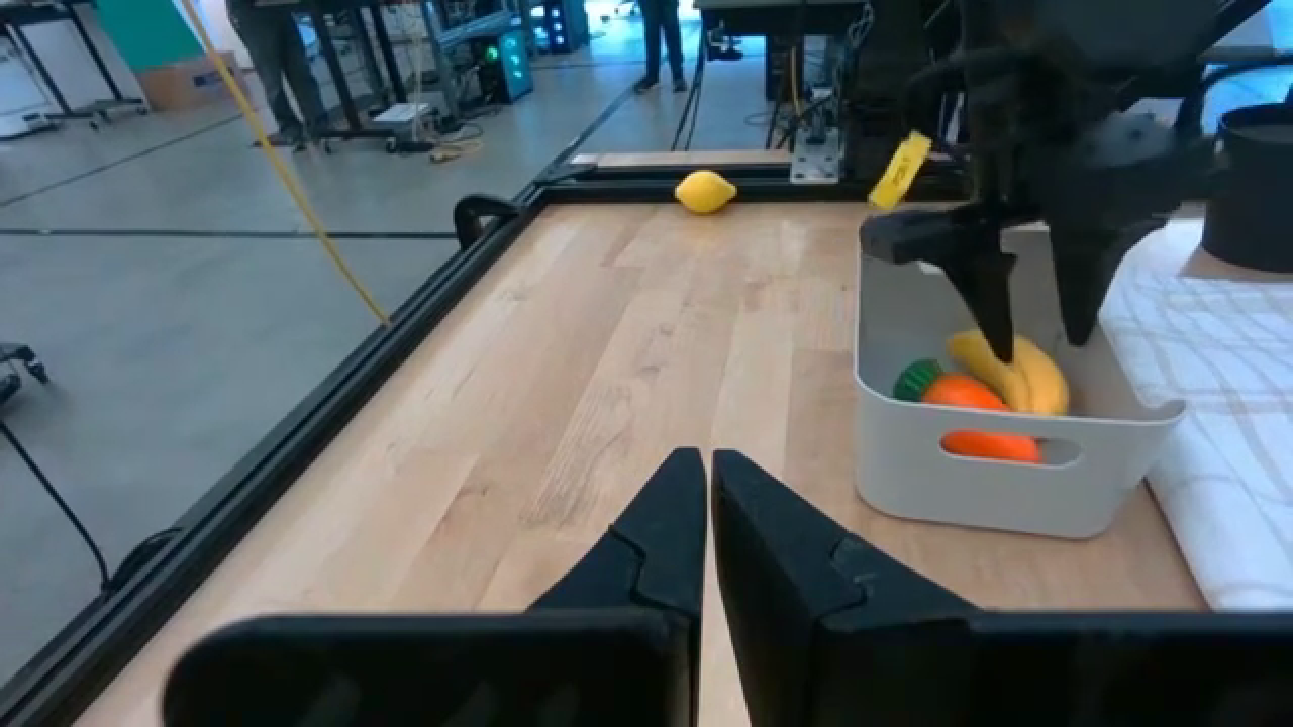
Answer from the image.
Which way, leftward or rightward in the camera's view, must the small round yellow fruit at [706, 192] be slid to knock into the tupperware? rightward
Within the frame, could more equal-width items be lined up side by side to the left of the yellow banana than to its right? yes
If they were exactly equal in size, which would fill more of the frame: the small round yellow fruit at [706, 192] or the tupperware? the tupperware
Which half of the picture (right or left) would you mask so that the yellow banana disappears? right
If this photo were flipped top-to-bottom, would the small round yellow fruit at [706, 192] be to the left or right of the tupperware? left
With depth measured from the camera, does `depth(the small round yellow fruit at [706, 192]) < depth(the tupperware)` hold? no
